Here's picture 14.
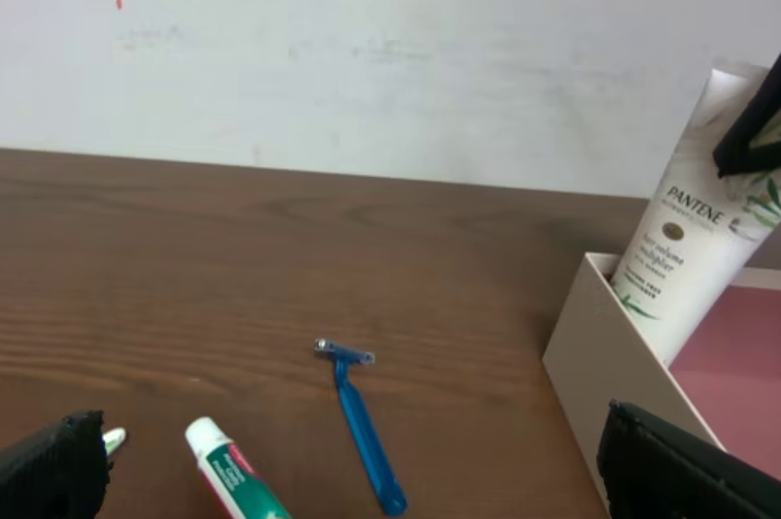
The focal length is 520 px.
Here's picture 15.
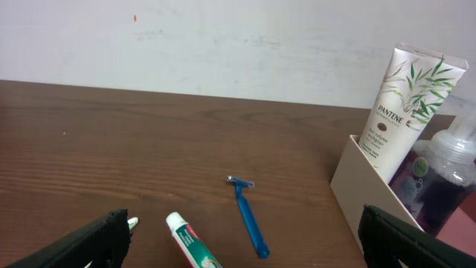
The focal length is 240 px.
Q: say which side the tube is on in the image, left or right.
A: right
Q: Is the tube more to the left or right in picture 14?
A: left
